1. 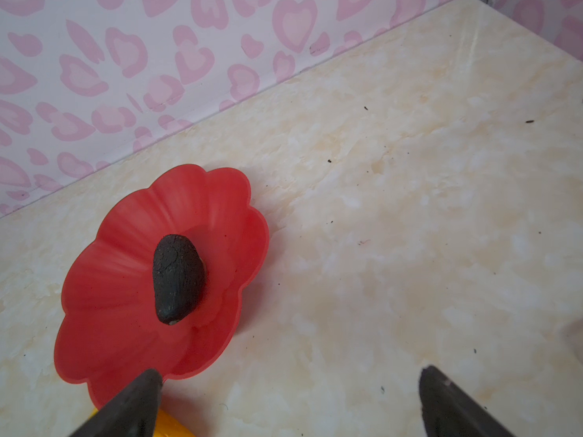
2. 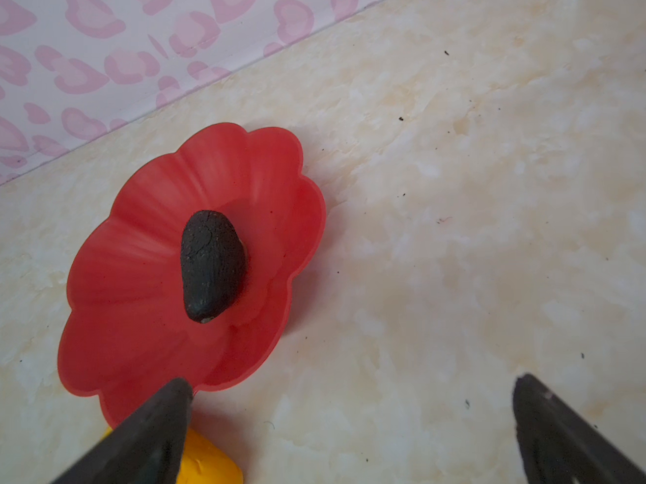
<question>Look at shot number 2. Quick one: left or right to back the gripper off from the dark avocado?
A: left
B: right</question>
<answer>B</answer>
